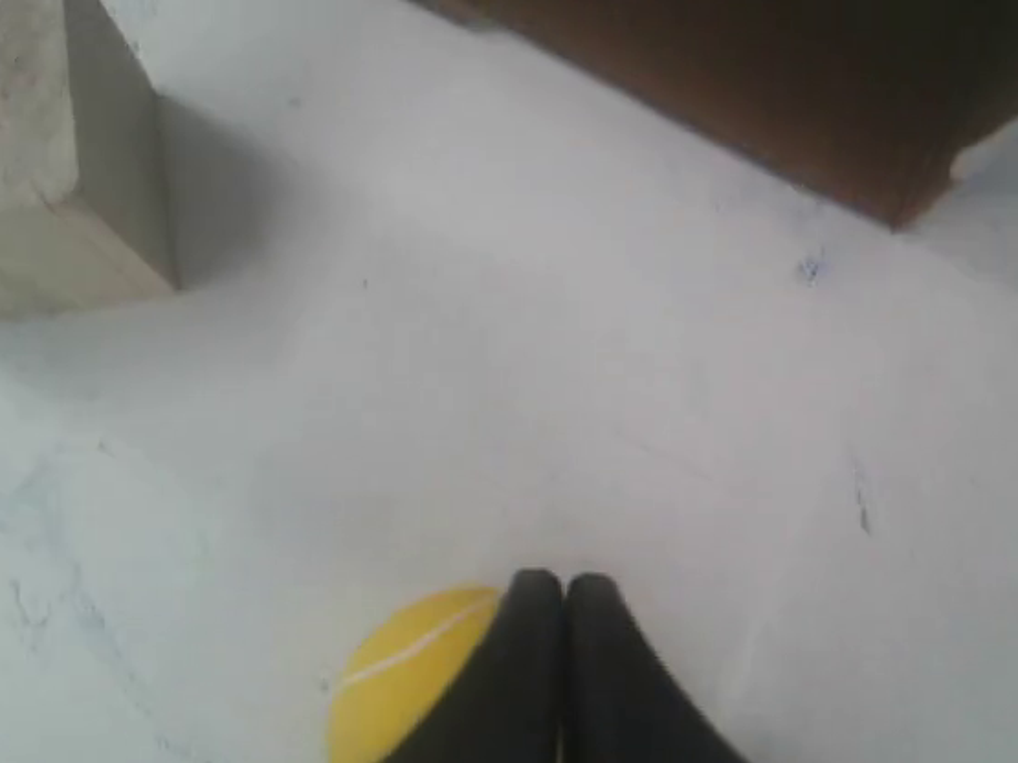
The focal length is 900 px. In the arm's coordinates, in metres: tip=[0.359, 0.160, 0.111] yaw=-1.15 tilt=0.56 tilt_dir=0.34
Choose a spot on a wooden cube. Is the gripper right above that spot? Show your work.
Wooden cube: at (76, 237)
Going straight down, the gripper lands at: (530, 615)
Gap right in the picture ≈ -0.095 m
Gap up in the picture ≈ 0.076 m
Picture right, in the arm's axes = (cos(yaw), sin(yaw)) = (cos(-1.15), sin(-1.15)) = (0.408, -0.913)
Picture up, in the arm's axes = (-sin(yaw), cos(yaw)) = (0.913, 0.408)
Move = gap right * picture right + gap up * picture up = -0.095 * (0.408, -0.913) + 0.076 * (0.913, 0.408) = (0.031, 0.118) m
Target = tip + move = (0.359, 0.160) + (0.031, 0.118) = (0.390, 0.278) m
Length of the move = sqrt(0.031^2 + 0.118^2) = 0.122 m
Lined up (within 0.02 m)? 0.122 >= 0.02, so no
